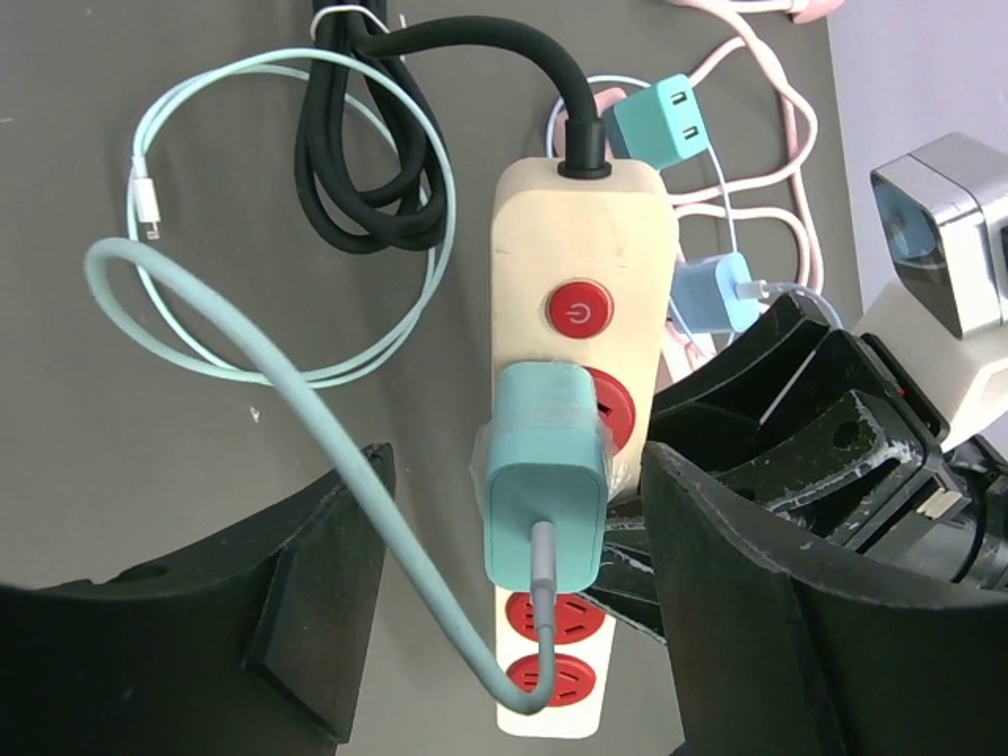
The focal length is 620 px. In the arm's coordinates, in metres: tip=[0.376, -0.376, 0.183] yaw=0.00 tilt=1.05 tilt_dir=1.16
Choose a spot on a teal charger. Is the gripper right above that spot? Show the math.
Teal charger: pixel (547, 455)
Where the gripper would land: (316, 434)
Gap right in the picture ~ -0.002 m
Gap up in the picture ~ 0.002 m
Picture right, in the arm's axes = (cos(yaw), sin(yaw)) = (cos(0.00), sin(0.00)) = (1.000, 0.000)
Picture up, in the arm's axes = (-sin(yaw), cos(yaw)) = (0.000, 1.000)
Move = gap right * picture right + gap up * picture up = -0.002 * (1.000, 0.000) + 0.002 * (0.000, 1.000) = (-0.002, 0.002) m
Goal = tip + move = (0.376, -0.376) + (-0.002, 0.002) = (0.374, -0.374) m
Length of the move = sqrt((-0.002)**2 + 0.002**2) = 0.003 m
Lined up (within 0.02 m)? 0.003 < 0.02, so yes
